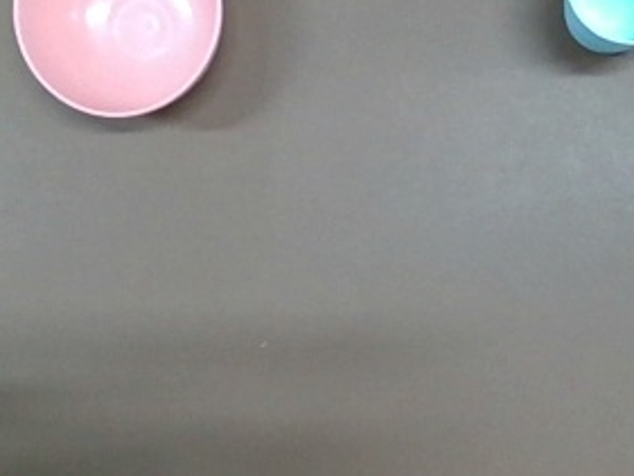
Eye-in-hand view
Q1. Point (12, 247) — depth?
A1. 62.7 cm

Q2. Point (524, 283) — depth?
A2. 57.4 cm

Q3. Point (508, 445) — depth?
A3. 57.8 cm

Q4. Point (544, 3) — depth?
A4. 56.9 cm

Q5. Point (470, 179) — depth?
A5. 57.8 cm

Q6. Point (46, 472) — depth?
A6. 62.7 cm

